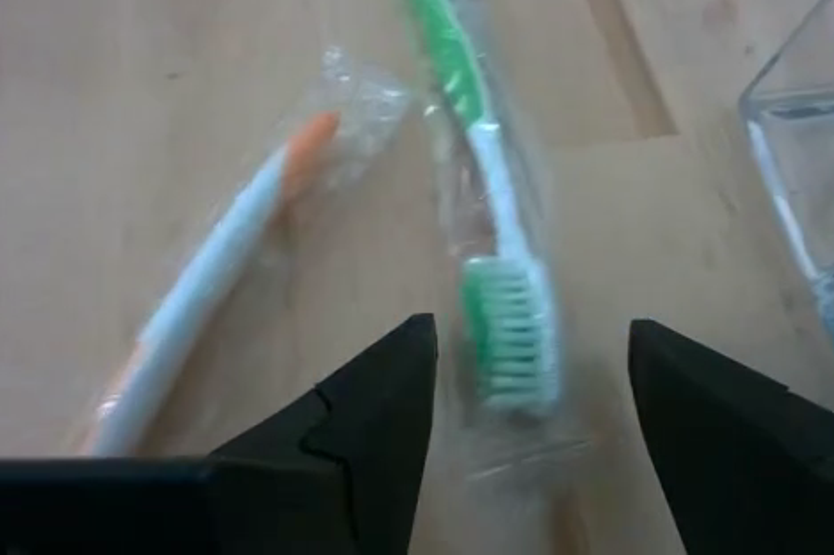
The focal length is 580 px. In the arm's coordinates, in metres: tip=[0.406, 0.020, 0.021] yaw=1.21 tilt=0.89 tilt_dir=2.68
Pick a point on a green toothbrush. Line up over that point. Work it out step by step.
Green toothbrush: at (505, 285)
Spot straight below the gripper: (532, 345)
Gap right in the image ≈ -0.005 m
Gap up in the image ≈ 0.012 m
Image right, in the arm's axes = (cos(yaw), sin(yaw)) = (cos(1.21), sin(1.21)) = (0.353, 0.936)
Image up, in the arm's axes = (-sin(yaw), cos(yaw)) = (-0.936, 0.353)
Move = gap right · image right + gap up · image up = -0.005 · (0.353, 0.936) + 0.012 · (-0.936, 0.353) = (-0.013, 0.000) m
Target = tip + move = (0.406, 0.020) + (-0.013, 0.000) = (0.393, 0.020) m
Length of the move = √((-0.013)² + 0.000²) = 0.013 m
Lined up before the move (within 0.02 m)? 0.013 < 0.02, so yes
